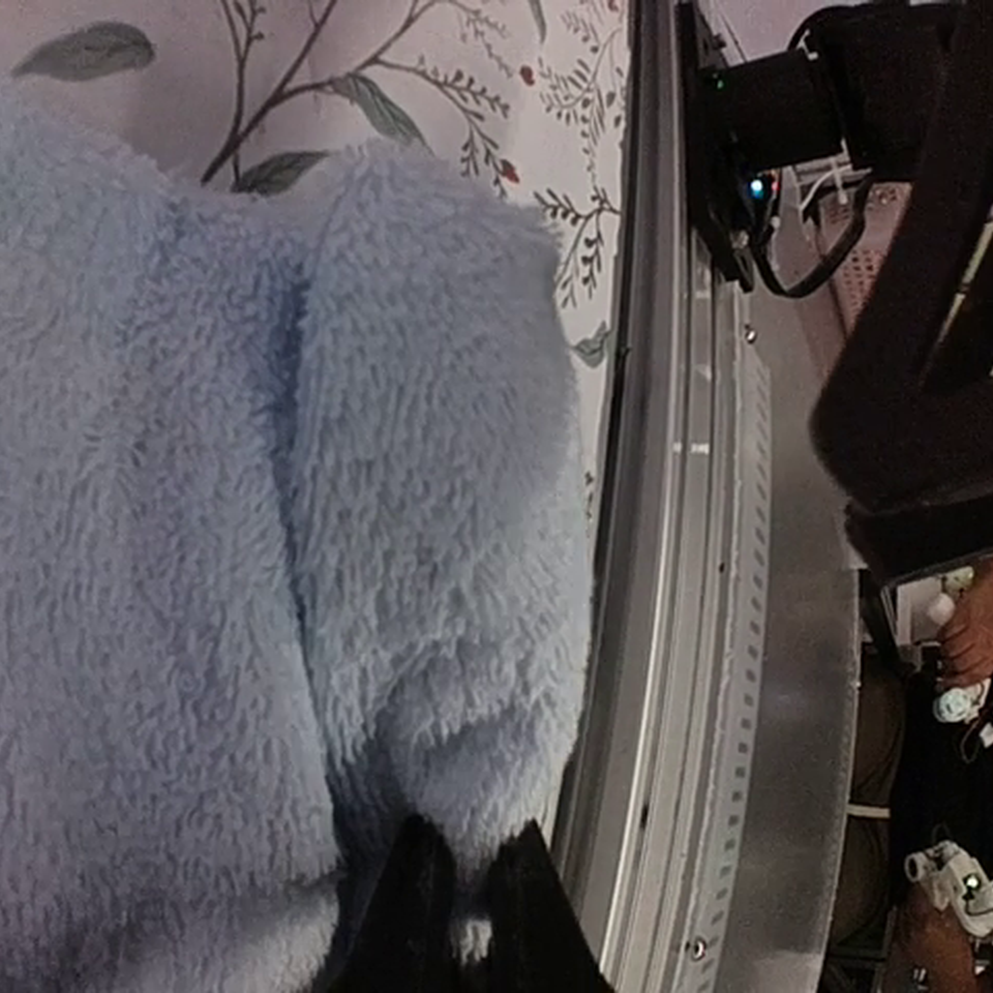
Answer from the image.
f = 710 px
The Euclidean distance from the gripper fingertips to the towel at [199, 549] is 5.7 centimetres.
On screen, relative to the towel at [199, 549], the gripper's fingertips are lower.
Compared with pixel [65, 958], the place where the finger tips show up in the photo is higher.
